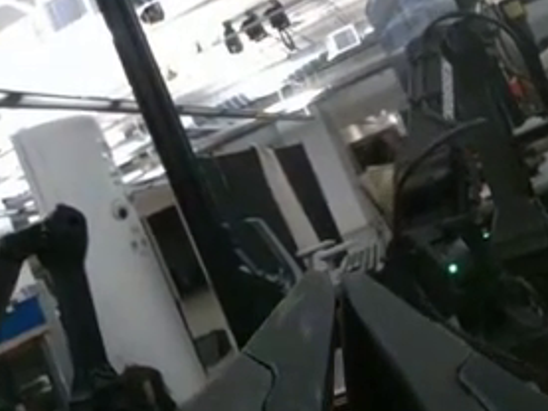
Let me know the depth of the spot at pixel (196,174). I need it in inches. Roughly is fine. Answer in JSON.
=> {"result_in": 32}
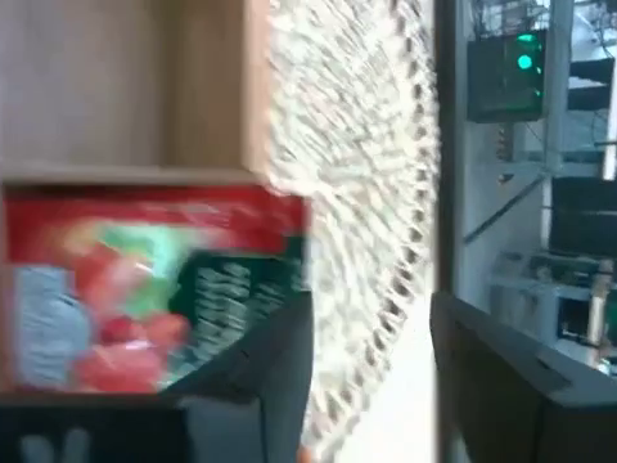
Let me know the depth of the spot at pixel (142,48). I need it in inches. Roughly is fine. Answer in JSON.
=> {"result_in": 6}
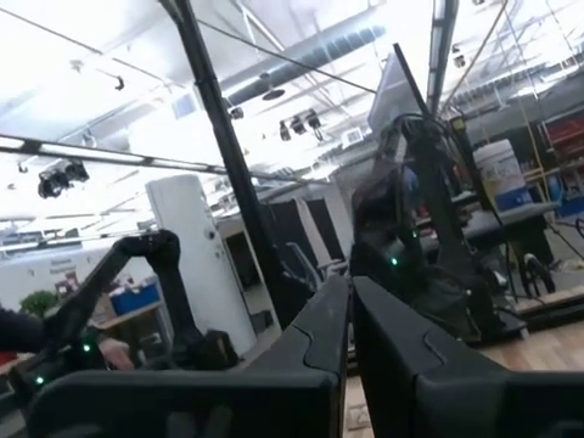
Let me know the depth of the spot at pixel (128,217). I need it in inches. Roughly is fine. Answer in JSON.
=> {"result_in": 194}
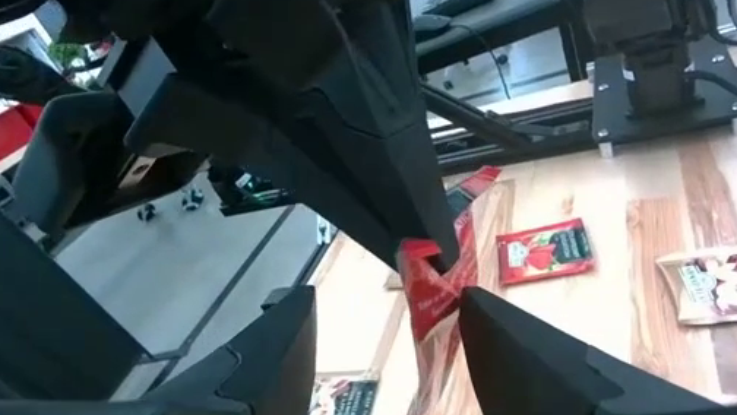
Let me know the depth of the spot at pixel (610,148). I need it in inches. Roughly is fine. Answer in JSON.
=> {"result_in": 19}
